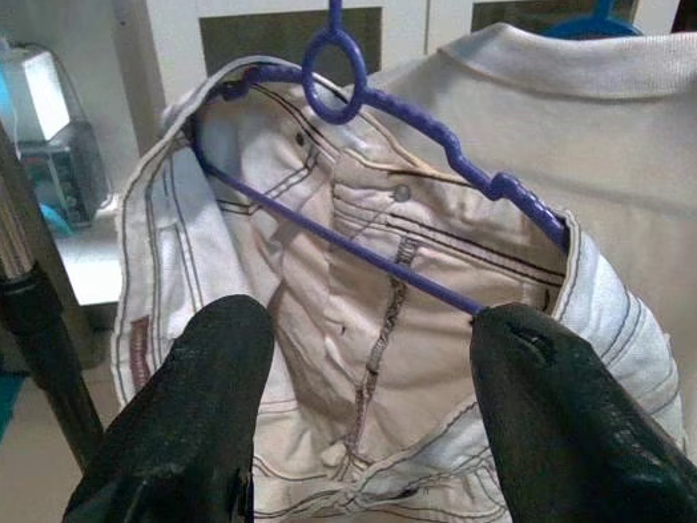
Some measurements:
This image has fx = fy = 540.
- If I'm looking through this camera, how far away is point [640, 204]? A rough figure will do.
- The range from the camera to point [640, 204] is 31 cm.
- please estimate depth for point [279, 119]
A rough figure will do.
- The scene depth at point [279, 119] is 31 cm.
- Distance, point [266, 63] to point [325, 153]? A rough figure will do.
- distance from point [266, 63] to point [325, 153] is roughly 6 cm
- Depth estimate for point [266, 63], please. A rough figure will do.
- In camera coordinates, point [266, 63] has a depth of 29 cm.
- how far between point [475, 67] and point [279, 119]
A rough figure will do.
- The actual distance between point [475, 67] and point [279, 119] is close to 12 cm.
- Where along the depth axis is point [448, 53], counting from the camera? A rough figure will do.
- From the viewpoint of this photo, point [448, 53] is 33 cm away.
- If I'm looking through this camera, how far away is point [153, 322]? A rough figure will do.
- Judging by eye, point [153, 322] is 33 cm from the camera.
